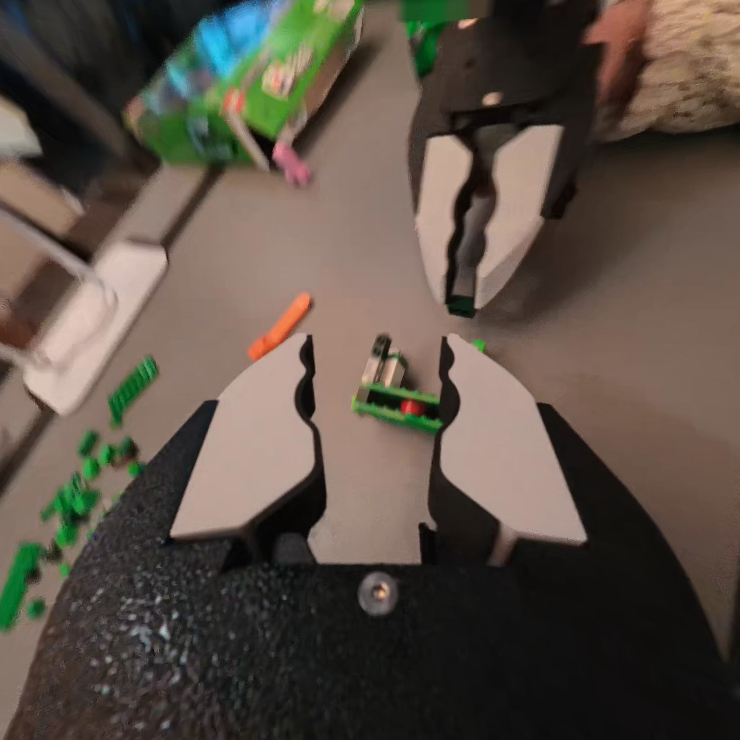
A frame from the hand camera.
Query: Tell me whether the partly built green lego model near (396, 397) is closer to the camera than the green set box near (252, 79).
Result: Yes.
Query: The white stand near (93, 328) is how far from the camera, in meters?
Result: 0.428 m.
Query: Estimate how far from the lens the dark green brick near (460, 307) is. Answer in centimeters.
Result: 20.1 cm.
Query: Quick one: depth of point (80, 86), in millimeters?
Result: 2706 mm.
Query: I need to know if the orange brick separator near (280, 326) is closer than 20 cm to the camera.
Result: No.
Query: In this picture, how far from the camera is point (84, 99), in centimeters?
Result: 274.4 cm.
